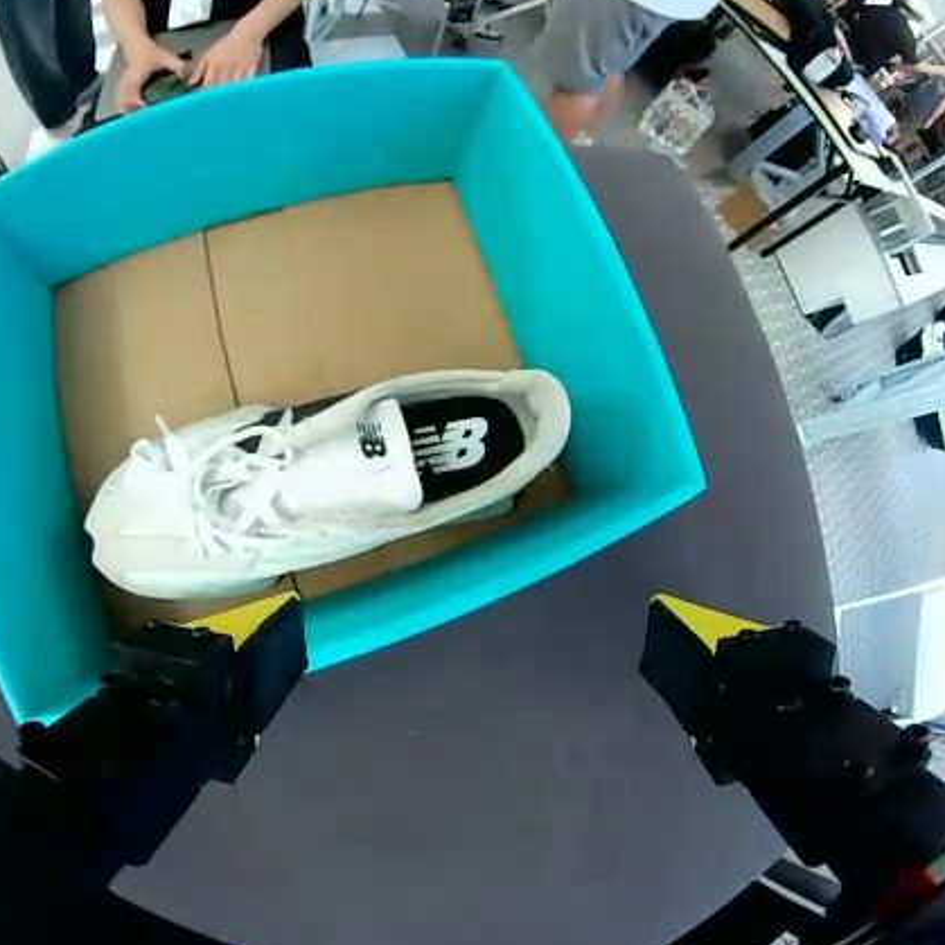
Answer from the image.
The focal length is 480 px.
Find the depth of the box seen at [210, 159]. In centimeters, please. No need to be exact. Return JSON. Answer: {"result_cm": 23}
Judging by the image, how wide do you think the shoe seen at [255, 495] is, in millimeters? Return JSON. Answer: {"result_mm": 74}
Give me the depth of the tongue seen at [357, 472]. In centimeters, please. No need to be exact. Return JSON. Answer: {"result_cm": 21}
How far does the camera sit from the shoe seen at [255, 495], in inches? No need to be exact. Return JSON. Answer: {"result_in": 8}
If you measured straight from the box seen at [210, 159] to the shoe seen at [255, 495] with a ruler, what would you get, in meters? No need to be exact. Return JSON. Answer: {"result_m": 0.22}
